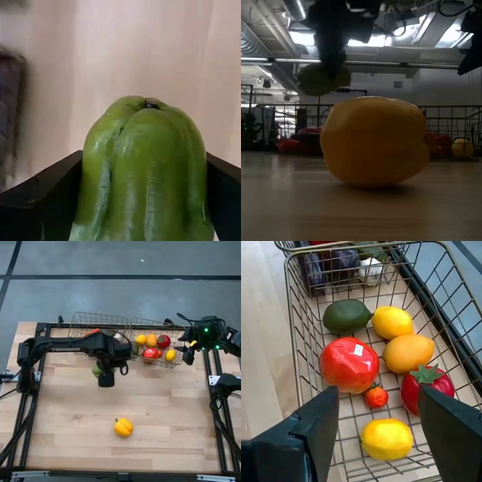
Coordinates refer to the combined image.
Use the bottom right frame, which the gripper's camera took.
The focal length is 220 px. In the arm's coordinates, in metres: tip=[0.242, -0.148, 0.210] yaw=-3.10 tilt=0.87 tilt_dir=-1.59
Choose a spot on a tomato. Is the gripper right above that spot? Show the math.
Tomato: at (348, 364)
Going straight down, the gripper lands at: (352, 451)
Gap right in the image ≈ -0.009 m
Gap up in the image ≈ 0.096 m
Image right, in the arm's axes = (cos(yaw), sin(yaw)) = (cos(-3.10), sin(-3.10)) = (-0.999, -0.042)
Image up, in the arm's axes = (-sin(yaw), cos(yaw)) = (0.042, -0.999)
Move = gap right × image right + gap up × image up = -0.009 × (-0.999, -0.042) + 0.096 × (0.042, -0.999) = (0.013, -0.096) m
Goal = tip + move = (0.242, -0.148) + (0.013, -0.096) = (0.255, -0.244) m
Length of the move = √(0.013² + (-0.096)²) = 0.097 m
Lined up (within 0.02 m)? 0.097 ≥ 0.02, so no
